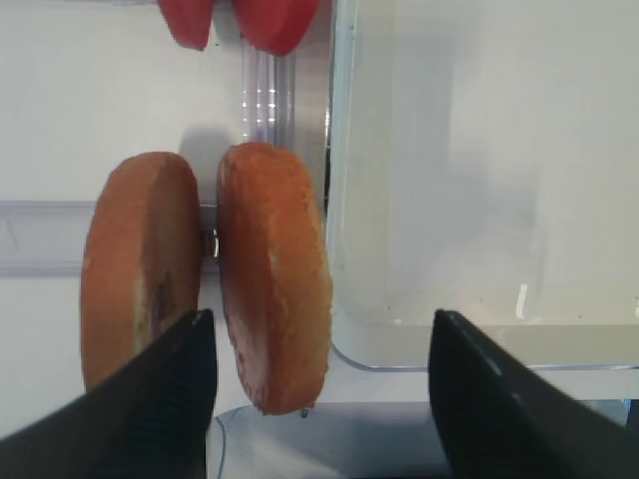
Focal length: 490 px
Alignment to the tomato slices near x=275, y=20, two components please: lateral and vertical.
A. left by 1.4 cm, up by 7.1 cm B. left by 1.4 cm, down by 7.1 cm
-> A
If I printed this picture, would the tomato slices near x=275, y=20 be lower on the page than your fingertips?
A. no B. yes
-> A
